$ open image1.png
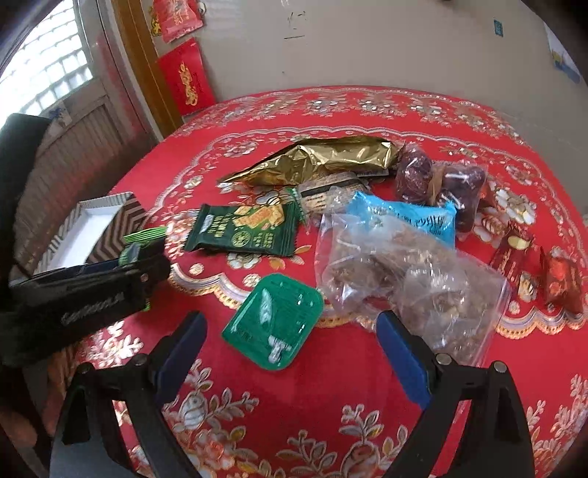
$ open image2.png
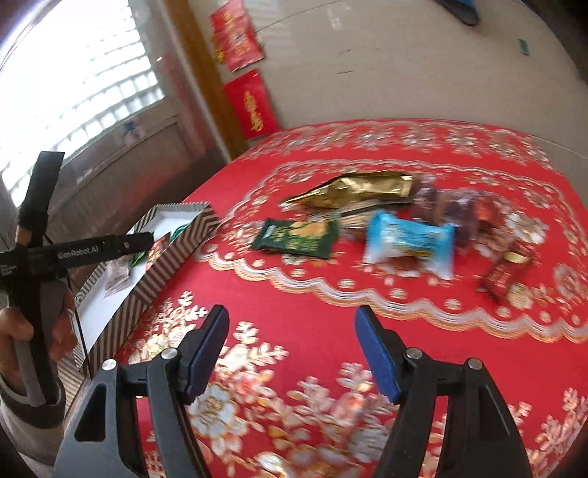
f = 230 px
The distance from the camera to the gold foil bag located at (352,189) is 10.0 in.
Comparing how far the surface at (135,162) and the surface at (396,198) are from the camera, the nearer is the surface at (396,198).
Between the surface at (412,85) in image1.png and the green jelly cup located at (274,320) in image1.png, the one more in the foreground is the green jelly cup located at (274,320) in image1.png.
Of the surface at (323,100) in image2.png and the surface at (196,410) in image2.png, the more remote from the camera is the surface at (323,100) in image2.png.
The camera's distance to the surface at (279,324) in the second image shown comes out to 7.5 in.
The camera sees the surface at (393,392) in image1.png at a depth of 3.8 in.
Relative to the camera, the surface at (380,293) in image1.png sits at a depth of 4.4 in.
